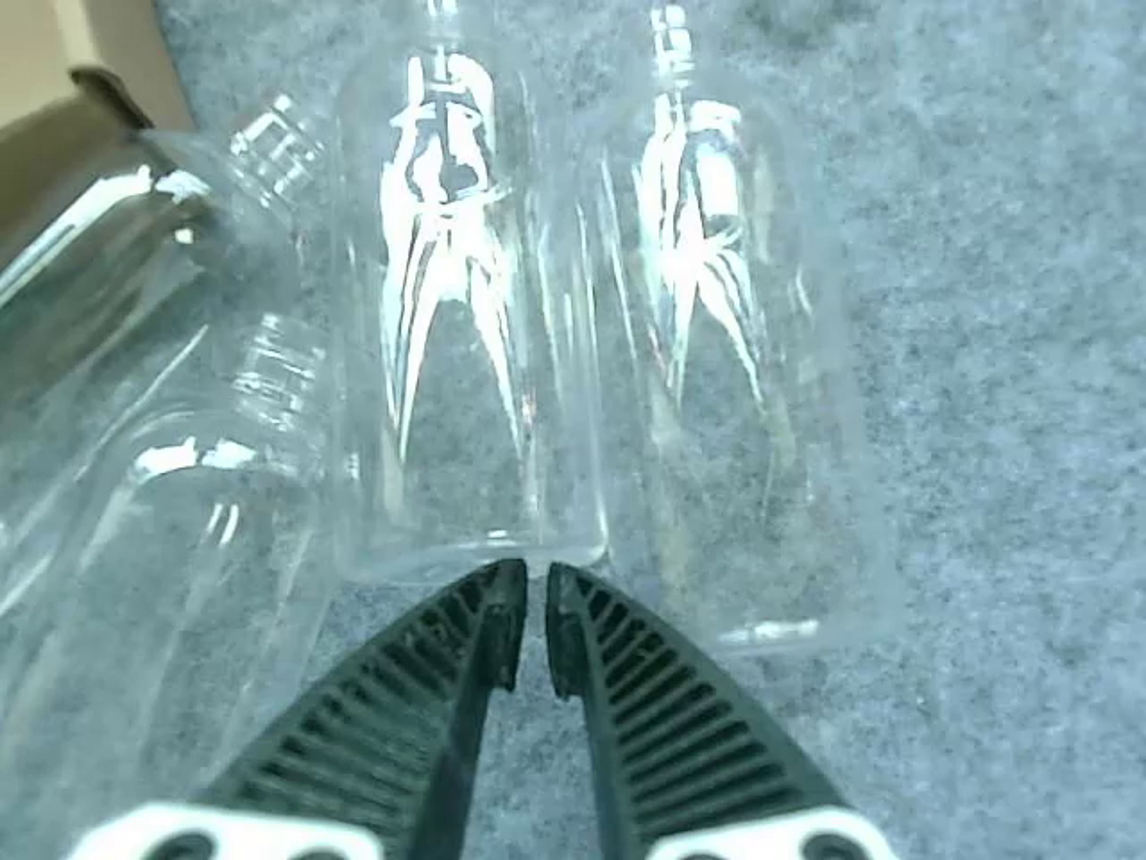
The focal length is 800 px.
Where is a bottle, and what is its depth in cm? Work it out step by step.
Location: (471, 439)
Opposite edges: (345, 294), (573, 287)
Apparent size = sqrt((573 - 345)**2 + (294 - 287)**2) = 228 px
Physical size ~ 4.6 cm
Depth = focal length * physical size / apparent size = 800 * 4.6 / 228 = 16.1 cm
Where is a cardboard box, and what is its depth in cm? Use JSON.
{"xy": [85, 63], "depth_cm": 13.1}
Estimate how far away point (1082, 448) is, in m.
0.143
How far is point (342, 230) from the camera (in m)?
0.167
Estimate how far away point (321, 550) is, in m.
0.151
